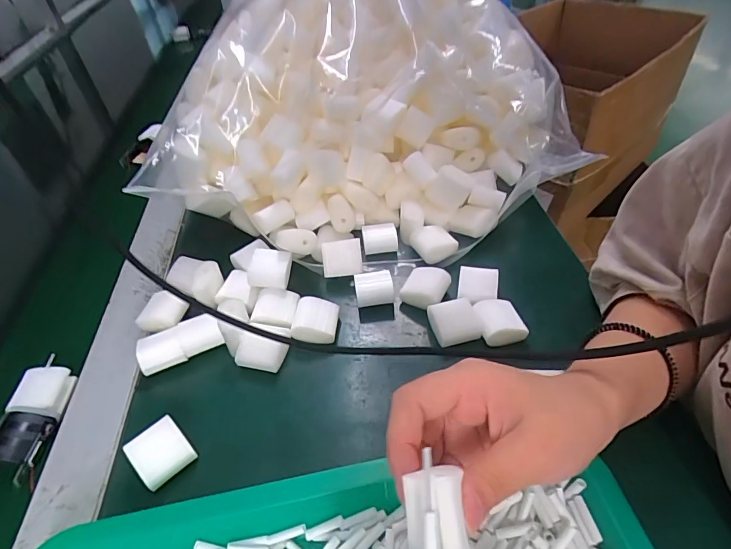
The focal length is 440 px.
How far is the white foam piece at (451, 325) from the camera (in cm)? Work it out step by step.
Edge pixels: (431, 329), (478, 316)
Physical size ≈ 4.0 cm
Size in the image = sqrt((478 - 431)^2 + (329 - 316)^2) = 49 px
Depth = focal length * physical size / size in the image = 440 * 4.0 / 49 = 35.9 cm
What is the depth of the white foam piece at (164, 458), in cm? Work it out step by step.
Edge pixels: (135, 472), (184, 435)
Physical size ≈ 4.1 cm
Size in the image = sqrt((184 - 135)^2 + (472 - 435)^2) = 61 px
Depth = focal length * physical size / size in the image = 440 * 4.1 / 61 = 29.6 cm
